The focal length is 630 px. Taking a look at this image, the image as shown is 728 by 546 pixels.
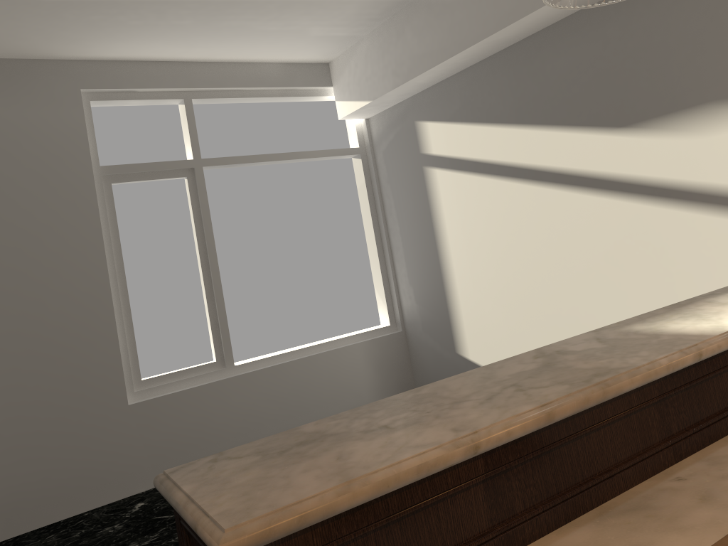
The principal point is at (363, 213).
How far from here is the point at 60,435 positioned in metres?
4.01

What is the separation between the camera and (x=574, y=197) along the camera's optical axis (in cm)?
376

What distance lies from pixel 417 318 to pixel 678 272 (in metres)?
2.45

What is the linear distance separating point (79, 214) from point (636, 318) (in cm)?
378

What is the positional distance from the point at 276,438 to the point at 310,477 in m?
0.22

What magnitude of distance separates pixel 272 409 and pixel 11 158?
2.55 m

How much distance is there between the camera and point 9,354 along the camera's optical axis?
393 centimetres

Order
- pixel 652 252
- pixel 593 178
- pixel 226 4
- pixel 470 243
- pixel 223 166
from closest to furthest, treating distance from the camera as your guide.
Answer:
pixel 652 252 < pixel 593 178 < pixel 226 4 < pixel 470 243 < pixel 223 166

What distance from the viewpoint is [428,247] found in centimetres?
507

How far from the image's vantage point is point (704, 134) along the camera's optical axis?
3053mm

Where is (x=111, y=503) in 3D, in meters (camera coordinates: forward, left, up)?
(4.10, 1.65, -1.90)

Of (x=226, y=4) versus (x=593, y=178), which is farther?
(x=226, y=4)

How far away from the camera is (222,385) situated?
4.62 m

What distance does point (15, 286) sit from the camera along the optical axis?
3.99 metres

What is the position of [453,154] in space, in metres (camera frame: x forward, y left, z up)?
(4.67, -0.66, 0.44)

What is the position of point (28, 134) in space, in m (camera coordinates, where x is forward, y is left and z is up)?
(4.15, 2.22, 0.53)

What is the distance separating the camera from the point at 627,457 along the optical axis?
3.45 feet

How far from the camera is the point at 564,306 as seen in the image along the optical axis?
3.93 meters

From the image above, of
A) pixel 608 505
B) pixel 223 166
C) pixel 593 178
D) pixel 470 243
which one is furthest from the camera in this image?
pixel 223 166

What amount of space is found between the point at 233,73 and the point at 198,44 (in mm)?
532

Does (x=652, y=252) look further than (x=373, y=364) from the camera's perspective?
No

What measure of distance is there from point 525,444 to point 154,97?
14.3 feet

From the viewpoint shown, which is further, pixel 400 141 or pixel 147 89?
pixel 400 141
